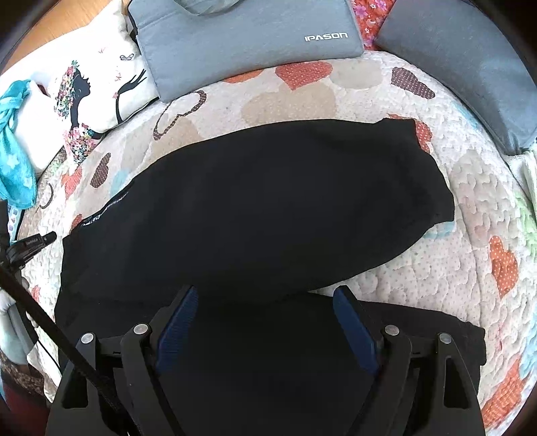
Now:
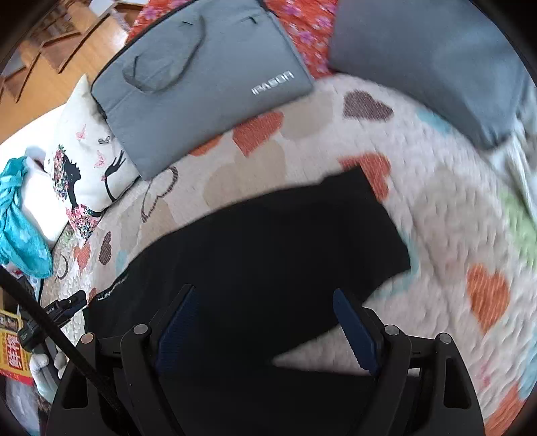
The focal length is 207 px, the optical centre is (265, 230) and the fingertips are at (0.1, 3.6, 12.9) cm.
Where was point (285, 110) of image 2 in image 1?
[333, 63]
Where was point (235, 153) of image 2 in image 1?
[280, 85]
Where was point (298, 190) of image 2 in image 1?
[352, 123]
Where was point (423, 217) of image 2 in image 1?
[458, 183]
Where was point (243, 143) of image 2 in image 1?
[288, 79]
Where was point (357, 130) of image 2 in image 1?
[404, 98]
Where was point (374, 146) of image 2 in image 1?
[418, 115]
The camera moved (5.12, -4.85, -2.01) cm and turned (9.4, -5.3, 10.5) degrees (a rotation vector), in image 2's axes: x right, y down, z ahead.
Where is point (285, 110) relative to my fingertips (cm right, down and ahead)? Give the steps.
Same point in image 1: (333, 63)
Lens distortion: too large to triangulate
Depth ≈ 27.6 cm
Right of the camera ≈ 3.0 cm
Down from the camera ≈ -18.4 cm
From the fingertips = (right, down, depth) - fingertips = (3.0, -18.4, 27.6) - (0.1, 3.6, 12.9) = (2.9, -22.0, 14.7) cm
If I closed now, would that point be between the fingertips? no
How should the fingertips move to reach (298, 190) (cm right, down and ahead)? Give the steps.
Same point in image 1: (352, 123)
Lens distortion: too large to triangulate
Depth ≈ 19.1 cm
Right of the camera = (x - centre x) · depth / focal length = (298 - 265) · 19.1 / 207 = 3.0 cm
Down from the camera = (y - centre y) · depth / focal length = (190 - 230) · 19.1 / 207 = -3.7 cm
From the fingertips = (right, down, depth) - fingertips = (3.0, -3.7, 19.1) - (0.1, 3.6, 12.9) = (2.9, -7.3, 6.2) cm
If I closed now, would that point be between the fingertips? no
